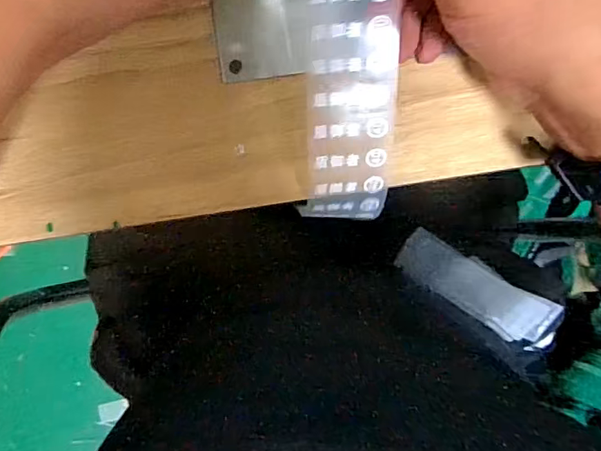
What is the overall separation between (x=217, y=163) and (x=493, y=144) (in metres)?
0.15

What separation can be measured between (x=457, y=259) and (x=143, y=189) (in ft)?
1.04

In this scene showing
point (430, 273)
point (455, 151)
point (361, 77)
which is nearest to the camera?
point (361, 77)

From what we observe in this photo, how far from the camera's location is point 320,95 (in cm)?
23.7

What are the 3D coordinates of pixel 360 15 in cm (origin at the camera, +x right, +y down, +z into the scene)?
(2.7, -9.7, 22.2)

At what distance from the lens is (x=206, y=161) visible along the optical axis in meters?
0.25

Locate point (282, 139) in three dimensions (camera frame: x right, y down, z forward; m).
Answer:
(-0.010, -0.046, 0.252)

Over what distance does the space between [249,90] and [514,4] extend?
0.12 metres

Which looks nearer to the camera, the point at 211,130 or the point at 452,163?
the point at 211,130

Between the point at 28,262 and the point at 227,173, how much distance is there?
3.121 feet

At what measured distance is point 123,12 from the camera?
170mm

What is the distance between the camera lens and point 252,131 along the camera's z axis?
25.1 cm

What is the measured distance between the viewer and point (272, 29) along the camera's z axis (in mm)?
238

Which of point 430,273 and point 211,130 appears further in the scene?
point 430,273

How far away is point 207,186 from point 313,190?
2.20 inches

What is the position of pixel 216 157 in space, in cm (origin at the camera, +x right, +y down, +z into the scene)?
(-4.5, -3.6, 25.2)

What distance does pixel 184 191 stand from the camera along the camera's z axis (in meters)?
0.25

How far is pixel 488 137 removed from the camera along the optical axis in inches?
10.74

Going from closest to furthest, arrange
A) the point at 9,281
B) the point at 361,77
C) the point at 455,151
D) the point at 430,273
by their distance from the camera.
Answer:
1. the point at 361,77
2. the point at 455,151
3. the point at 430,273
4. the point at 9,281

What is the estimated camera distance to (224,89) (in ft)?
0.80

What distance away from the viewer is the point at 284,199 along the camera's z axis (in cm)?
26.3
